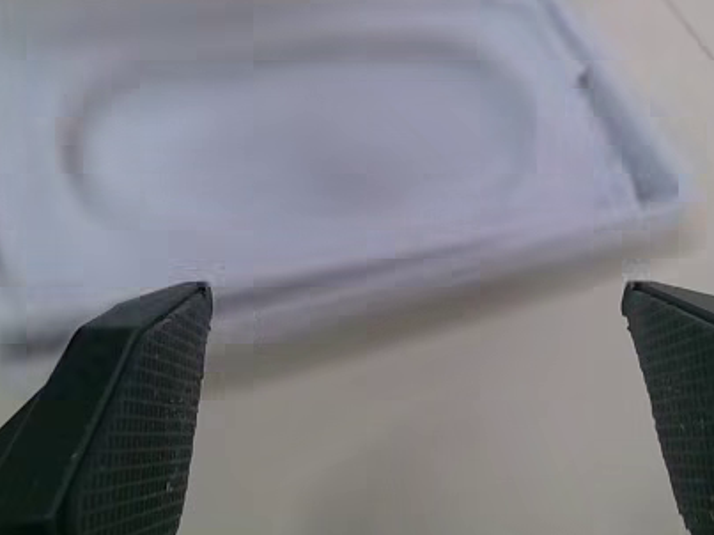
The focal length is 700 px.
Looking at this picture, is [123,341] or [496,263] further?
[496,263]

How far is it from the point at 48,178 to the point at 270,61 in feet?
0.243

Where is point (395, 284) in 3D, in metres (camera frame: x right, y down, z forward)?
(0.010, 0.004, 0.174)

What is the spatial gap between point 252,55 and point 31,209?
8.0 centimetres

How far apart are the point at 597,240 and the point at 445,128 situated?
55 mm

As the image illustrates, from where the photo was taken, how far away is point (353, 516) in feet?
0.419

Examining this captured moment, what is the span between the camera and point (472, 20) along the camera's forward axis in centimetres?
23.9

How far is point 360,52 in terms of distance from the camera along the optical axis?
21.9 centimetres

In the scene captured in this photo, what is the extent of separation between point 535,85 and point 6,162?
0.159m

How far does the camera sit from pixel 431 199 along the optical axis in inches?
7.60

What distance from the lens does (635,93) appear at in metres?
0.236

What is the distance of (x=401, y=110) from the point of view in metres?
0.210

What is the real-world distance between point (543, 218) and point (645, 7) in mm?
126

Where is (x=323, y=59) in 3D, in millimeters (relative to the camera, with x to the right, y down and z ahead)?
(-10, -64, 214)

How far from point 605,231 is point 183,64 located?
0.428 feet

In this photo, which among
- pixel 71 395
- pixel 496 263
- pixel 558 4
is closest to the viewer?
pixel 71 395

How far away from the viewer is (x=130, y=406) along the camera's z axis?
6.9cm

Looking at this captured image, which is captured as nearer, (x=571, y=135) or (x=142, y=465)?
(x=142, y=465)

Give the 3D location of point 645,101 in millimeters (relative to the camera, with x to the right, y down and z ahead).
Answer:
(98, -56, 235)

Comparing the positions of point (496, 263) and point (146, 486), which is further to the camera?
point (496, 263)

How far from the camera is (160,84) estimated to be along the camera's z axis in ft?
0.642

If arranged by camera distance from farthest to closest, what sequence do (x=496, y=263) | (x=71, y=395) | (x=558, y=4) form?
1. (x=558, y=4)
2. (x=496, y=263)
3. (x=71, y=395)

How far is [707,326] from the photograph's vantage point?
3.07 inches
